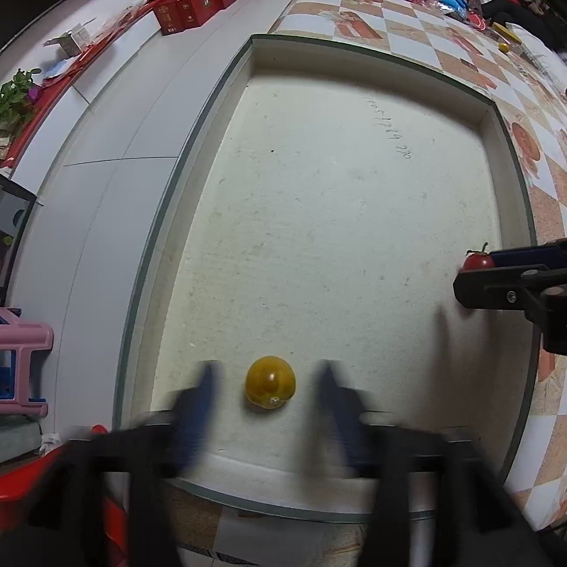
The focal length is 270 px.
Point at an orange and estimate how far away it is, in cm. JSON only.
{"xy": [269, 386], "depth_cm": 10.9}
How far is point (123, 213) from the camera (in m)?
0.812
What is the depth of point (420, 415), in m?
0.120
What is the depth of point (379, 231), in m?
0.135
